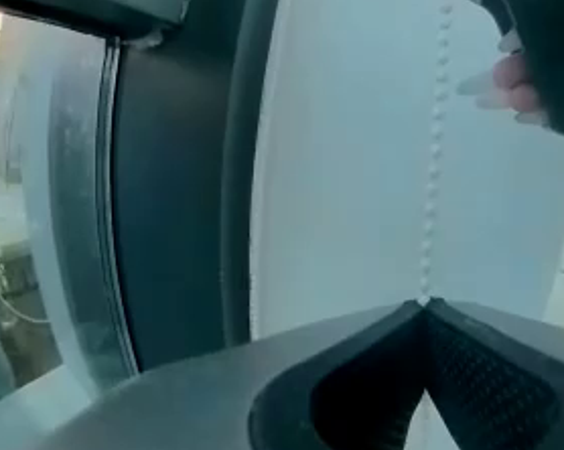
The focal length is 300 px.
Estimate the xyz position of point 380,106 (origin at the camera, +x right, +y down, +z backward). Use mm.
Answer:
(60, -76, -181)

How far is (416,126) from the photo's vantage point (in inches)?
6.79

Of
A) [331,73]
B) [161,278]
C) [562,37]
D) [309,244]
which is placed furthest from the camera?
[161,278]

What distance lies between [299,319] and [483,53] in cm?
24.6

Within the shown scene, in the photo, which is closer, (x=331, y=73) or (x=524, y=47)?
(x=524, y=47)

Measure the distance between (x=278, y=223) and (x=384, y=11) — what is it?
0.567ft

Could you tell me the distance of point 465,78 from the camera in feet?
0.482

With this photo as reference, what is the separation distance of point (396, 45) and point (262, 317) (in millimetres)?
243

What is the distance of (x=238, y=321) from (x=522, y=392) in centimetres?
23.2

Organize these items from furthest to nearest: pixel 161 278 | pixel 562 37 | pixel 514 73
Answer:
pixel 161 278 > pixel 514 73 > pixel 562 37

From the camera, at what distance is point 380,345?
86 millimetres

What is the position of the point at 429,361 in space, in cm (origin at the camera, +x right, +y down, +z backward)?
(4.8, 5.2, -10.0)

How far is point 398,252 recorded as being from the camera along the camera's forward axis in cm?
20.5

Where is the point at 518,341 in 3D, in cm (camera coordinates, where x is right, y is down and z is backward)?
(5.8, 3.5, -6.5)

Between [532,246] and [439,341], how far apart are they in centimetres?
12.6

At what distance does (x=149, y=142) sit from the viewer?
245mm

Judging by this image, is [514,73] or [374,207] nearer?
[514,73]

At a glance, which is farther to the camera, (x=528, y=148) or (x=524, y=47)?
(x=528, y=148)

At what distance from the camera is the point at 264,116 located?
0.737ft

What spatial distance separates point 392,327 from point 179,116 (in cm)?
20.1

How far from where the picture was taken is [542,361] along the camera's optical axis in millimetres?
54

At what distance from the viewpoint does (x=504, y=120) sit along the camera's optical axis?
5.61 inches

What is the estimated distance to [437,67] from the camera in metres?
0.154
